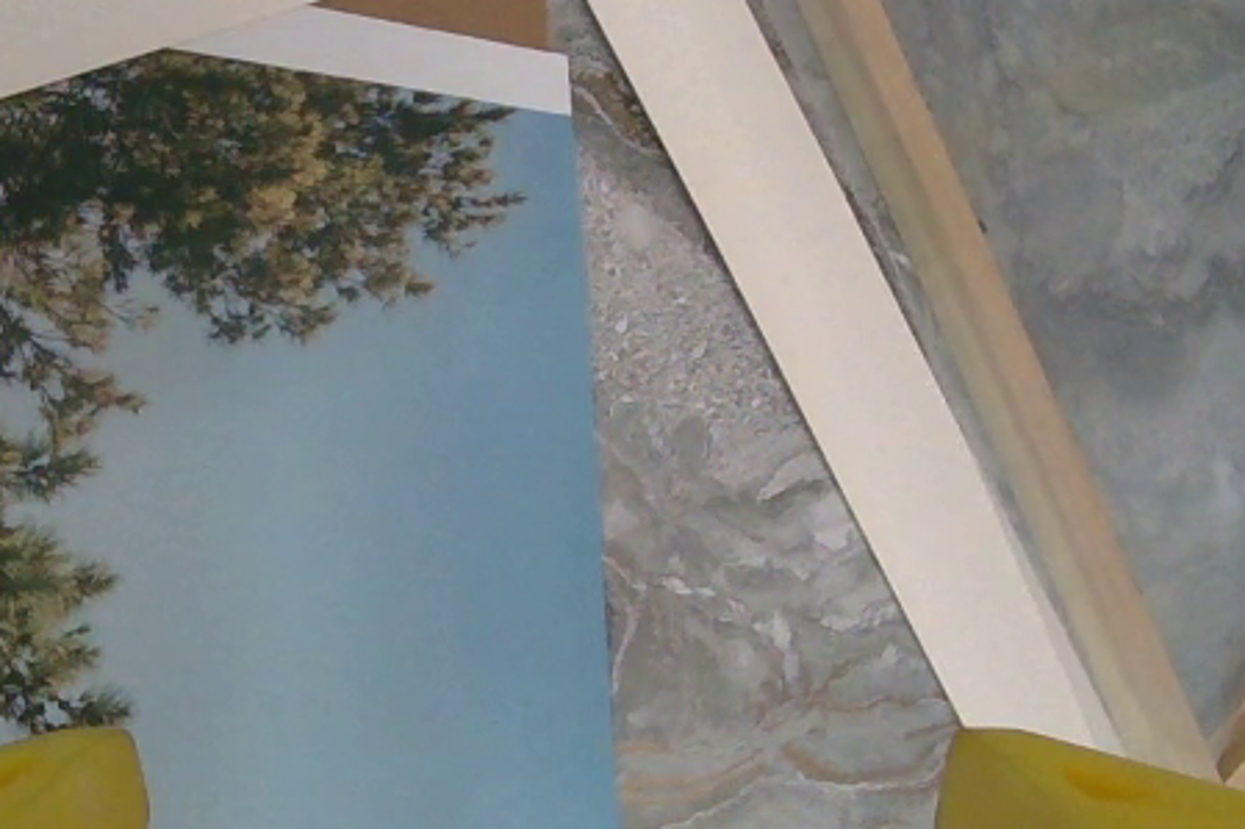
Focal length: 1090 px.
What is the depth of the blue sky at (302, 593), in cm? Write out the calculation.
Real span ~ 10.4 cm
Opposite edges: (100, 605), (598, 577)
Span in pixels = sqrt((598 - 100)**2 + (605 - 577)**2) = 499 px
Depth = focal length * real span / span in pixels = 1090 * 10.4 / 499 = 22.7 cm
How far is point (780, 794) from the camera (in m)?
0.256
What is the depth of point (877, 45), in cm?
32.5
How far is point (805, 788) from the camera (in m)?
0.259
